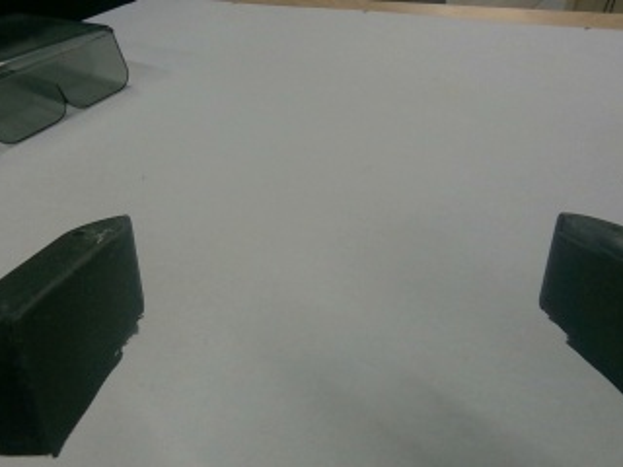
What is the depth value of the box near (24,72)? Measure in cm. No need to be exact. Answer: Around 30 centimeters.
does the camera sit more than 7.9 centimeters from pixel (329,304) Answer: yes
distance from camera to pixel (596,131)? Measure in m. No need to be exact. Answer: The camera is 0.22 meters from pixel (596,131).
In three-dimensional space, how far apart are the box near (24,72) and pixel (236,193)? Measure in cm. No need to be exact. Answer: They're about 21 centimeters apart.
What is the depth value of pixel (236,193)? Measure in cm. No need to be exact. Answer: Roughly 22 centimeters.
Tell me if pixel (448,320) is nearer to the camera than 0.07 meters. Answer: no
